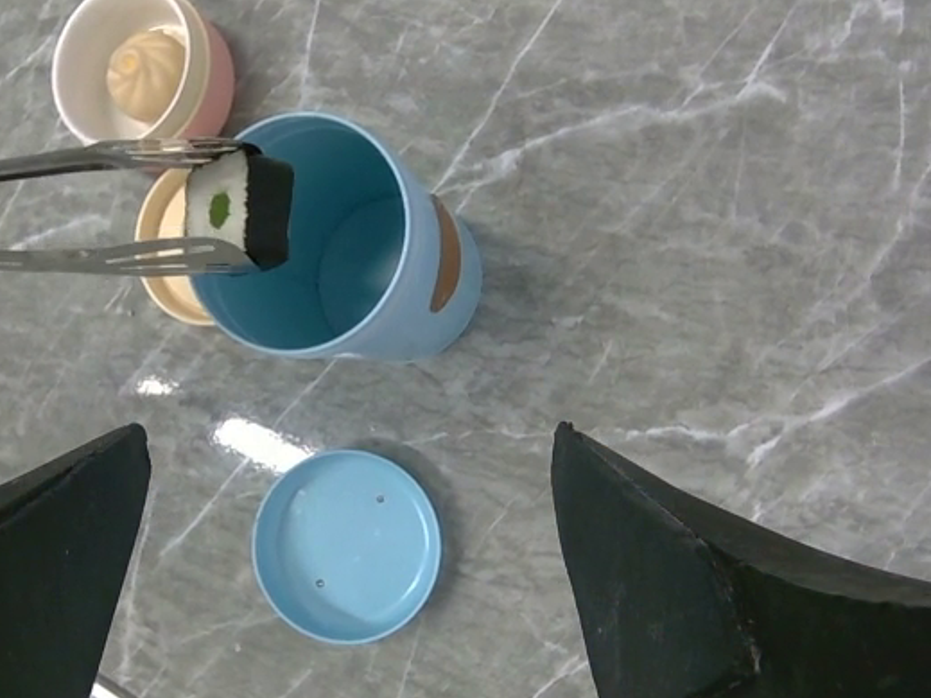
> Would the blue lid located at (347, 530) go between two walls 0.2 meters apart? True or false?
True.
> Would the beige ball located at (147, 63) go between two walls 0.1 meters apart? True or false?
True.
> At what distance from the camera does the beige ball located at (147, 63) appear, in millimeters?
452 millimeters.
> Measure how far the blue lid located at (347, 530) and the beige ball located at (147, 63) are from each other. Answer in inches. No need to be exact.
13 inches.
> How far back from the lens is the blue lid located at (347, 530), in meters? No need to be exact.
0.44 meters.
